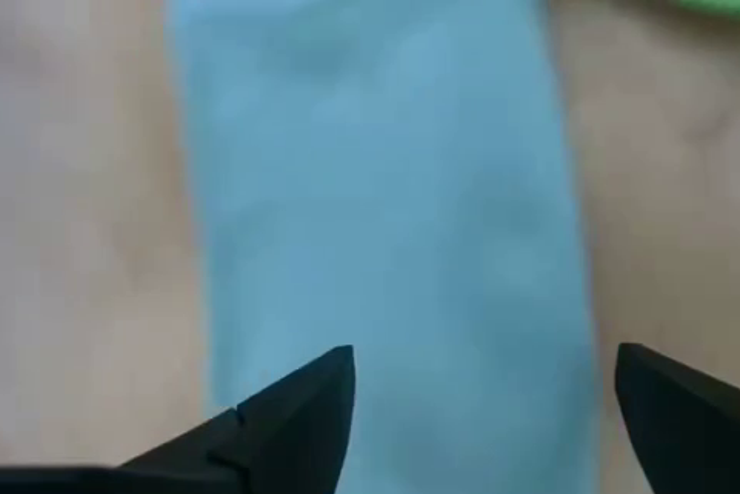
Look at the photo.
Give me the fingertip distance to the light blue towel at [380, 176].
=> around 6.5 cm
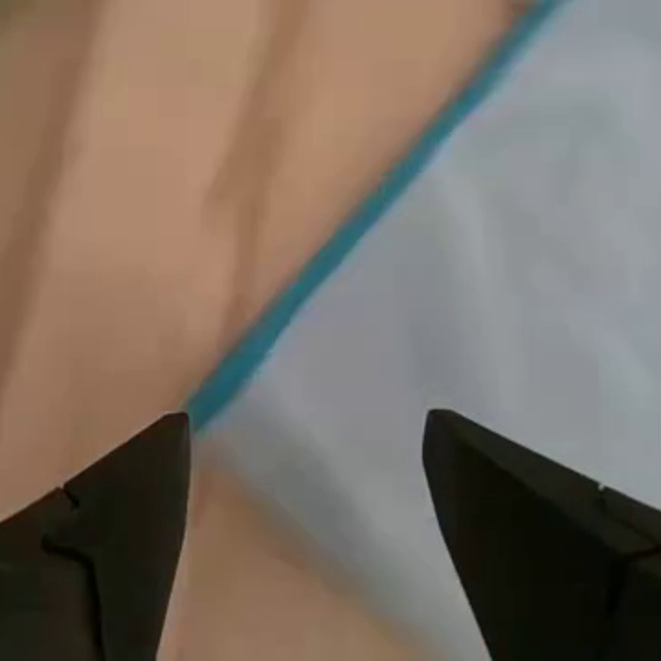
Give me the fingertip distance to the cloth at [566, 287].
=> around 9.4 cm
